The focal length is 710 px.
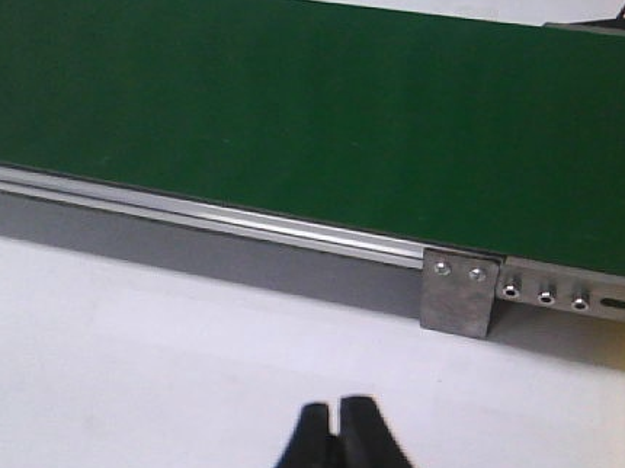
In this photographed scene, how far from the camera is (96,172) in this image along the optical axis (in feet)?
1.14

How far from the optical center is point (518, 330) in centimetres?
35.6

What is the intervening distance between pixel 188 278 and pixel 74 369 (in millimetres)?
74

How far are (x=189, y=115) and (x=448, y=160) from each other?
13.1 centimetres

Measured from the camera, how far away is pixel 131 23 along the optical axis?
1.348 ft

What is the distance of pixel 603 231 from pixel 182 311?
21.3 centimetres

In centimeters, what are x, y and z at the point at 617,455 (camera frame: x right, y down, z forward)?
(13.6, 9.9, 31.5)

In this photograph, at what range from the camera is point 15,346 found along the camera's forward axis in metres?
0.38

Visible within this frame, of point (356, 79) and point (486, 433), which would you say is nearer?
point (486, 433)

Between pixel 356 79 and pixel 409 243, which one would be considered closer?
pixel 409 243

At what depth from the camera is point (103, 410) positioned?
354 millimetres

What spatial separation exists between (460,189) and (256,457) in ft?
0.51

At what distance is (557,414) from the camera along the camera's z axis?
329mm

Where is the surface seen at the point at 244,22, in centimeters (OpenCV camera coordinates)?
(-3.7, -11.6, 40.2)

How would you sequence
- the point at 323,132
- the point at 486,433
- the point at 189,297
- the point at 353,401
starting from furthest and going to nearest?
the point at 189,297, the point at 323,132, the point at 486,433, the point at 353,401

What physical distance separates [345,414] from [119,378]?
0.28 meters

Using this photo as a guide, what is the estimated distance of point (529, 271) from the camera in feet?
0.97

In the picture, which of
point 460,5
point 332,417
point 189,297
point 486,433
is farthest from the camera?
point 460,5

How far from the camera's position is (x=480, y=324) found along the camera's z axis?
0.34 meters

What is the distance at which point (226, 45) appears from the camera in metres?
0.39

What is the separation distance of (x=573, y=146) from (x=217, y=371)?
203mm

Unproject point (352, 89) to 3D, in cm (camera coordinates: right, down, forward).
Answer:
(2.0, -7.3, 36.5)

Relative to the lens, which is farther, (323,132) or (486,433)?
(323,132)
